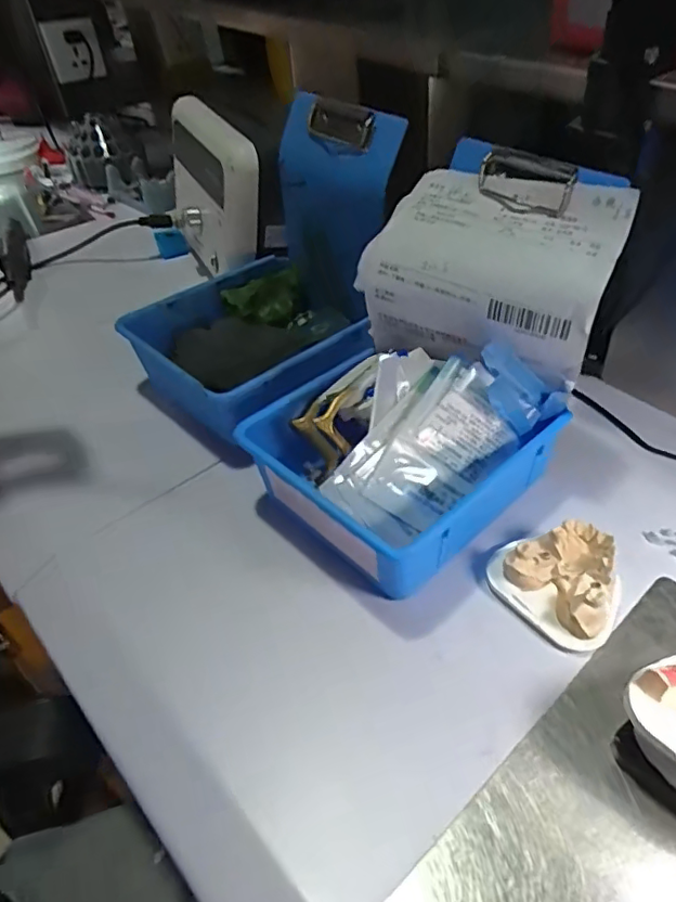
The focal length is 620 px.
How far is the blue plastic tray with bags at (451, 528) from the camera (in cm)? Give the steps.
Edges: (374, 586), (567, 408)
True span ~ 17.2 cm
Span in the image = sqrt((567 - 374)**2 + (586 - 408)**2) = 263 px
Distance from the camera = focal length * true span / span in the image = 620 * 17.2 / 263 = 40.5 cm
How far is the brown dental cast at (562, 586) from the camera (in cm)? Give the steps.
Edges: (488, 582), (619, 582)
True span ~ 7.8 cm
Span in the image = 619 - 488 = 131 px
Distance from the camera = focal length * true span / span in the image = 620 * 7.8 / 131 = 36.9 cm
